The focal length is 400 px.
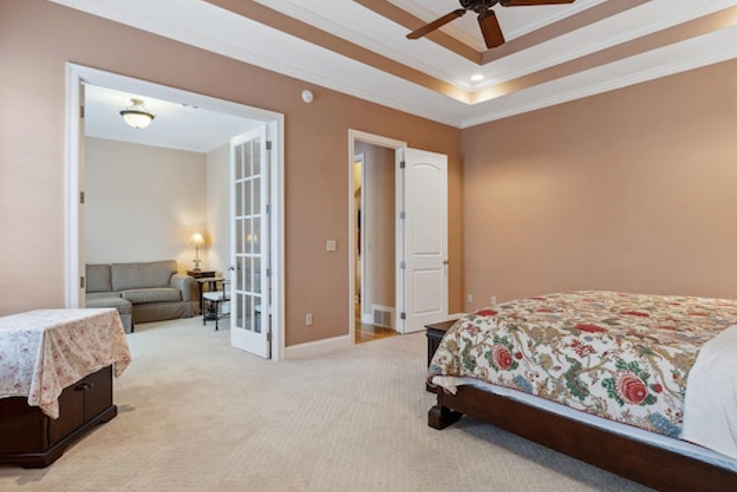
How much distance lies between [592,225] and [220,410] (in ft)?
14.0

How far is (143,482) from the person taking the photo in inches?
76.5

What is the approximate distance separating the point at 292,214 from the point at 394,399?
206 cm

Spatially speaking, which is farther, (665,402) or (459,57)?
(459,57)

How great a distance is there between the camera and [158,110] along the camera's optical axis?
5.41m

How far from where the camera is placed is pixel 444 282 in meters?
5.50

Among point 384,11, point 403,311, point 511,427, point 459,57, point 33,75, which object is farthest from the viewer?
point 403,311

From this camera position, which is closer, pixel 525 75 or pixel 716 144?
pixel 716 144

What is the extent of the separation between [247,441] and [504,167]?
4545 mm

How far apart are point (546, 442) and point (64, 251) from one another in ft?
10.6

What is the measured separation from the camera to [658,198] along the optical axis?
4.05 meters

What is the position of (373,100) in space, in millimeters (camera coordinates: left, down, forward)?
(-61, -1732, 4735)

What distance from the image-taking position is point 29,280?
2609 millimetres

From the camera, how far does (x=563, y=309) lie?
2.57m

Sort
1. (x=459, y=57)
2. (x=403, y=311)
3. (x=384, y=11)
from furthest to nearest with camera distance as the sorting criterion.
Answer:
(x=403, y=311) → (x=459, y=57) → (x=384, y=11)

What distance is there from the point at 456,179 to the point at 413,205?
1072 millimetres

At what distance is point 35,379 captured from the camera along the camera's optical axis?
1.99 metres

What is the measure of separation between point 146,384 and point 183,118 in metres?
3.96

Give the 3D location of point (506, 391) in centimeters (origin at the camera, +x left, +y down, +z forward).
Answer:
(-77, 82, 220)

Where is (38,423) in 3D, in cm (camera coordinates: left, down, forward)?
(173, 93, 209)

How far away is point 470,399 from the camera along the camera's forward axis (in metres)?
2.37

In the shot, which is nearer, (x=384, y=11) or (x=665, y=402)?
(x=665, y=402)

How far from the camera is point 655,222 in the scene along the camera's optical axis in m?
4.07
